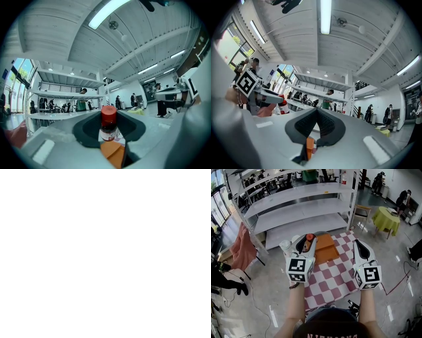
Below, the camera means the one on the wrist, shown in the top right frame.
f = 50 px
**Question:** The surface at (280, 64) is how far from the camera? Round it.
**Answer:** approximately 4.0 meters

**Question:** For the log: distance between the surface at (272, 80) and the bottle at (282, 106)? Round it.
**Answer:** approximately 5.2 meters

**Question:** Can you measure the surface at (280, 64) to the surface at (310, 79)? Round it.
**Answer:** approximately 4.4 meters

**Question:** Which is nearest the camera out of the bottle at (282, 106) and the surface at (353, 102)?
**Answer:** the bottle at (282, 106)

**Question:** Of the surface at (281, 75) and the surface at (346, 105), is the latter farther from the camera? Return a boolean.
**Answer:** false

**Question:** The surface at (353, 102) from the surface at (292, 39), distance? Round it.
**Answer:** approximately 2.7 meters

